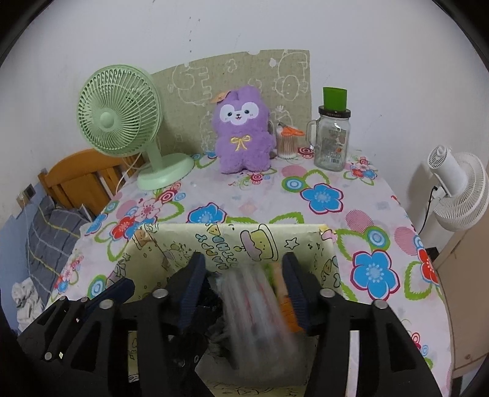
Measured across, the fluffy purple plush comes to 0.120 m.
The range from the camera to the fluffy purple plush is 0.384 m.
